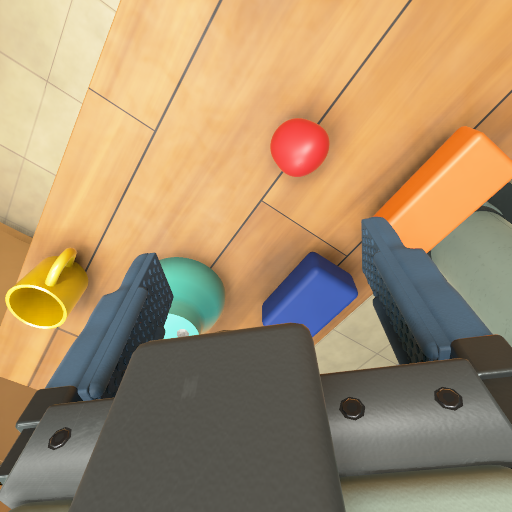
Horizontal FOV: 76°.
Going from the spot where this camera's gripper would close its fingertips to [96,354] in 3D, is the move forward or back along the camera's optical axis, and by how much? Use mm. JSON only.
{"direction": "back", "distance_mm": 54}

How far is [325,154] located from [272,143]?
0.165ft

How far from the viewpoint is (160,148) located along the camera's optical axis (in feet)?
1.12

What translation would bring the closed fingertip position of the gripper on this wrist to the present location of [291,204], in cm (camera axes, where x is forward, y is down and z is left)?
(21.4, -6.0, -3.8)

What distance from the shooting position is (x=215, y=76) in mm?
305

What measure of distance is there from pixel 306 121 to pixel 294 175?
0.05 meters

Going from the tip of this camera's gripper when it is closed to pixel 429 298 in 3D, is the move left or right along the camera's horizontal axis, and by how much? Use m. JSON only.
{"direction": "right", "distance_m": 0.049}

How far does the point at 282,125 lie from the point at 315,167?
49 millimetres

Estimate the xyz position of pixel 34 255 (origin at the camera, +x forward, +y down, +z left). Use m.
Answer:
(0.414, -0.001, 0.278)

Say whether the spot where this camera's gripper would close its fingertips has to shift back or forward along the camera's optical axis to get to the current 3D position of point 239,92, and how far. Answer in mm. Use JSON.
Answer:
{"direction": "forward", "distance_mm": 154}

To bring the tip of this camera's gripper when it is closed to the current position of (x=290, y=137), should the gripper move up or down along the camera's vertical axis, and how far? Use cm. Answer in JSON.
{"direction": "up", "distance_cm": 10.8}

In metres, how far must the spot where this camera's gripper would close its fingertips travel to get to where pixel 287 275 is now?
0.27

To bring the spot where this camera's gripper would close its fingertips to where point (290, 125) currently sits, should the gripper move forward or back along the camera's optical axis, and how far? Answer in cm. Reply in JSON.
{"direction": "forward", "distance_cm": 13.9}

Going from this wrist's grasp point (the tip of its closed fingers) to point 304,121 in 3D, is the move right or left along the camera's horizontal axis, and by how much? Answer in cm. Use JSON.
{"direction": "right", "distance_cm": 4.1}

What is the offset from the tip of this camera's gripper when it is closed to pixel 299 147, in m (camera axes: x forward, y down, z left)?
(0.132, -0.098, -0.036)

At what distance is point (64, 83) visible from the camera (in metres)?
1.07

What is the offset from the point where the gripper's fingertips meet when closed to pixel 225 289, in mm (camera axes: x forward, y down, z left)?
(280, 42, 43)

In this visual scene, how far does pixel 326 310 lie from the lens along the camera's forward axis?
1.302 ft

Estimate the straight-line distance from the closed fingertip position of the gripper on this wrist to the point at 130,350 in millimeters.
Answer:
69

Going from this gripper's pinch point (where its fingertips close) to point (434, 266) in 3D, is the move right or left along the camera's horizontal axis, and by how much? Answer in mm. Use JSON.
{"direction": "right", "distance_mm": 57}
